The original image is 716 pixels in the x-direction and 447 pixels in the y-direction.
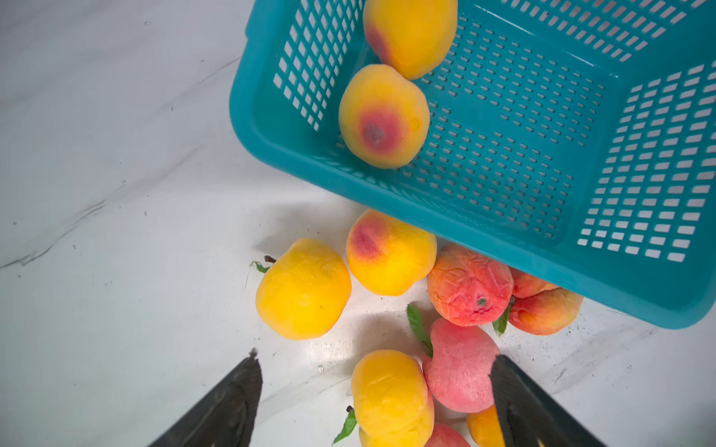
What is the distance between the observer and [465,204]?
0.844 feet

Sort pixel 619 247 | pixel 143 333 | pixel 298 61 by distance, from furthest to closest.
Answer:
pixel 143 333 > pixel 619 247 > pixel 298 61

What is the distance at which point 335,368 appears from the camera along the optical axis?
0.858 feet

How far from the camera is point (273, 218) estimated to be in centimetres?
25.2

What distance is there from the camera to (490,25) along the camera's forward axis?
0.832ft

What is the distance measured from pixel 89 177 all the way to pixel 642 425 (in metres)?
0.640

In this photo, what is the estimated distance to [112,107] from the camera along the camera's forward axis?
0.237 m

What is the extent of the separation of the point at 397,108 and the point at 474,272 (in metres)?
0.131

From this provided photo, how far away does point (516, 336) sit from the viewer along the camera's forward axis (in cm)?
27.4

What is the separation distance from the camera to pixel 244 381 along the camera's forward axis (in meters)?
0.085

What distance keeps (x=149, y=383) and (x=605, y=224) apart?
1.534ft

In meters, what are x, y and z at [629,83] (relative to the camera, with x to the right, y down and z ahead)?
(0.272, -0.136, 0.259)

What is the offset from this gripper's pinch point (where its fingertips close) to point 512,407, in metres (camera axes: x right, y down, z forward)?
(0.044, 0.003, -0.018)

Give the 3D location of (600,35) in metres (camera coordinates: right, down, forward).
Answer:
(0.228, -0.172, 0.244)

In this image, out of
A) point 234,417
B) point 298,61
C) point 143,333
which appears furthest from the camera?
point 143,333

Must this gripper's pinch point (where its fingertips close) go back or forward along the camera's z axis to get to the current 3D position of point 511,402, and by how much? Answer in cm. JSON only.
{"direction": "back", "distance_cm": 1.8}

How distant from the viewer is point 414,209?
0.156m

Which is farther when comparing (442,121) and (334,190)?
(442,121)

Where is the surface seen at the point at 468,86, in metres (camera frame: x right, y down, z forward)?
(0.103, -0.130, 0.254)

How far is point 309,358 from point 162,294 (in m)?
0.158

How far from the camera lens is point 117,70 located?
236 millimetres

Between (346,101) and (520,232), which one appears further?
(520,232)

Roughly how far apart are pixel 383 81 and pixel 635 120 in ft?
0.844

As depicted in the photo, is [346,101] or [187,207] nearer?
[346,101]

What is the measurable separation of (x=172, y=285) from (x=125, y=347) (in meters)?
0.073

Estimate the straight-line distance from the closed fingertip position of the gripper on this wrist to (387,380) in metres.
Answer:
0.129

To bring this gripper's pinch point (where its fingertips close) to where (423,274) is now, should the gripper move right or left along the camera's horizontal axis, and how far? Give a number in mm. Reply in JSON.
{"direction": "right", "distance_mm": 46}
